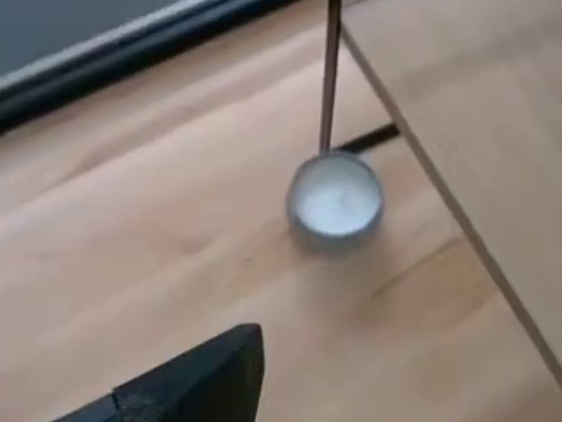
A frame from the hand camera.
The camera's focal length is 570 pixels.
which is nearer, the point at (349, 42) or the point at (281, 300)
the point at (349, 42)
What's the camera depth reading for the point at (529, 394)? No need to be exact. Don't use digits.
thirty-three centimetres
Is the camera closer to the small round pale tin than to the point at (195, 401)?
no
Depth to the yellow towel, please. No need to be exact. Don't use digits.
yellow towel not visible
